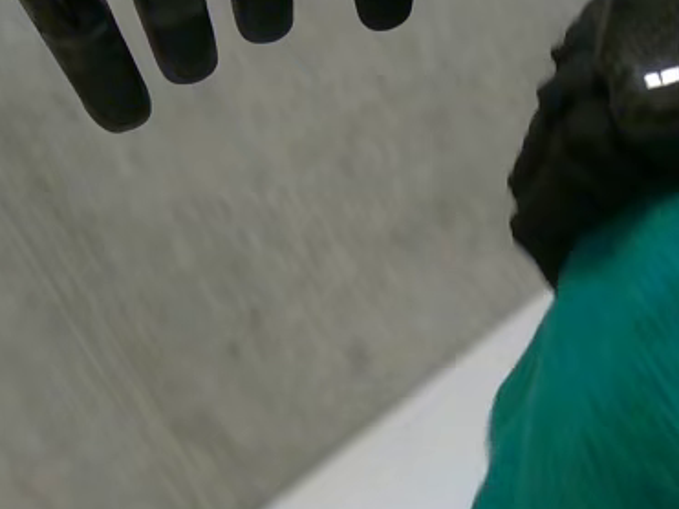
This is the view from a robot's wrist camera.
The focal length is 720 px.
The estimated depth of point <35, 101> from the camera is 656 millimeters.
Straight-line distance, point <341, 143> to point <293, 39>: 119 millimeters.
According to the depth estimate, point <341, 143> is 788 millimeters from the camera.
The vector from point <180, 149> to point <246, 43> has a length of 135 millimeters.
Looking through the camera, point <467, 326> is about 836 millimeters away.
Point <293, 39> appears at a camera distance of 777 millimeters.
